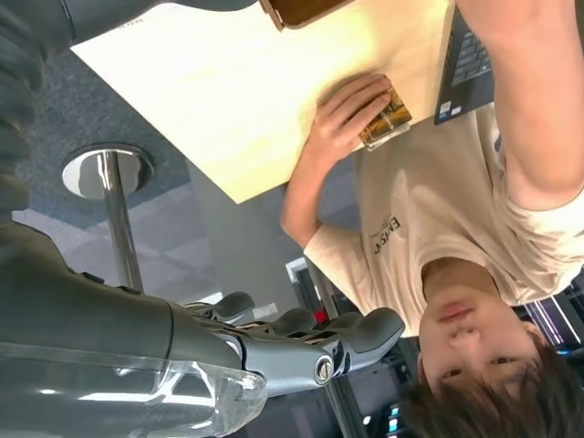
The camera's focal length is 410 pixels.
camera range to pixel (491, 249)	63 cm
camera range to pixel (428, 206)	69 cm
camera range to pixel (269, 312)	107 cm
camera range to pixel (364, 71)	53 cm
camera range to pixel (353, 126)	52 cm
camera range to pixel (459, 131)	72 cm
